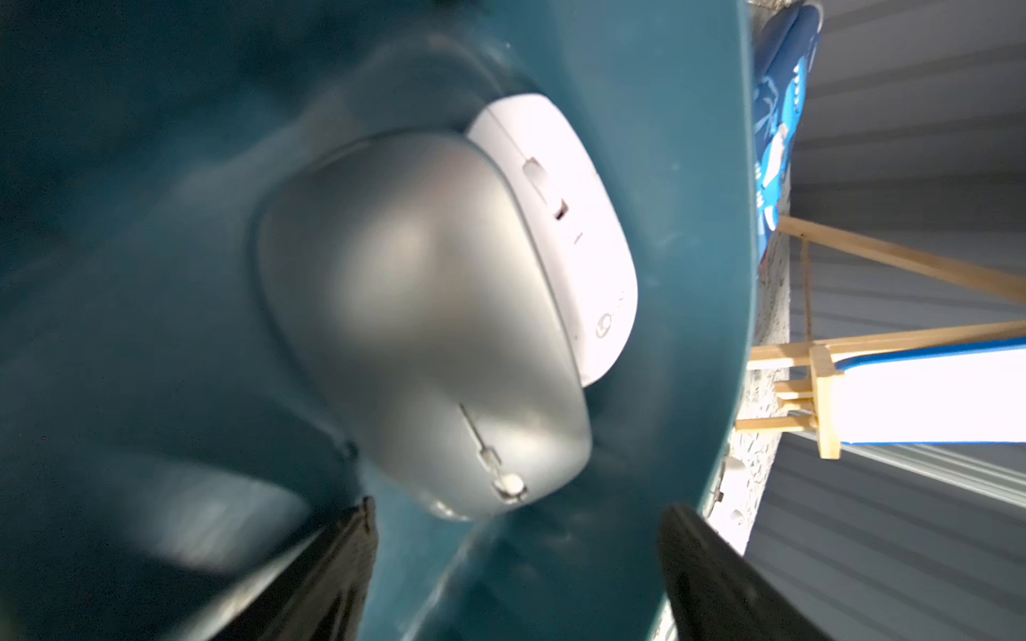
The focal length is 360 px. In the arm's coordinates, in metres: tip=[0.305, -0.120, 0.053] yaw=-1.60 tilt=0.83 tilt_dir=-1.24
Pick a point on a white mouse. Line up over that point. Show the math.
White mouse: pixel (525, 134)
Where the gripper would land: (499, 513)
Error right in the picture ≈ 0.020 m
Error up in the picture ≈ 0.096 m
Picture right, in the arm's axes = (cos(yaw), sin(yaw)) = (cos(-1.60), sin(-1.60)) = (-0.029, -1.000)
Picture up, in the arm's axes = (-sin(yaw), cos(yaw)) = (1.000, -0.029)
Move = error right × picture right + error up × picture up = 0.020 × (-0.029, -1.000) + 0.096 × (1.000, -0.029) = (0.095, -0.023) m
New position = tip + move = (0.305, -0.120) + (0.095, -0.023) = (0.400, -0.143) m
Length of the move = √(0.095² + (-0.023)²) = 0.098 m
Lined up already (within 0.02 m)? 0.098 ≥ 0.02, so no
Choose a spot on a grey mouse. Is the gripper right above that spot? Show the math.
Grey mouse: pixel (401, 239)
Where the gripper would land: (499, 513)
Error right in the picture ≈ -0.024 m
Error up in the picture ≈ 0.069 m
Picture right, in the arm's axes = (cos(yaw), sin(yaw)) = (cos(-1.60), sin(-1.60)) = (-0.029, -1.000)
Picture up, in the arm's axes = (-sin(yaw), cos(yaw)) = (1.000, -0.029)
Move = error right × picture right + error up × picture up = -0.024 × (-0.029, -1.000) + 0.069 × (1.000, -0.029) = (0.070, 0.022) m
New position = tip + move = (0.305, -0.120) + (0.070, 0.022) = (0.375, -0.098) m
Length of the move = √(0.070² + 0.022²) = 0.073 m
Lined up (within 0.02 m)? 0.073 ≥ 0.02, so no
